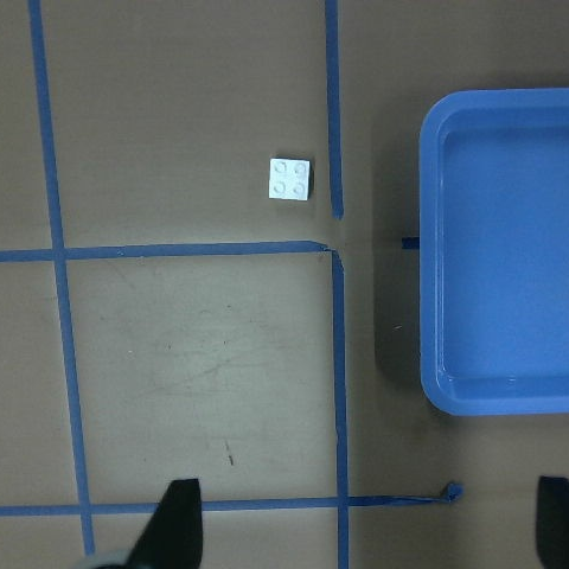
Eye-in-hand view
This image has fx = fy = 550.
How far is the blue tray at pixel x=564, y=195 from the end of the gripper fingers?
15.3 inches

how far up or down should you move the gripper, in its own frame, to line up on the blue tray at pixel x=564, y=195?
3.9 inches up

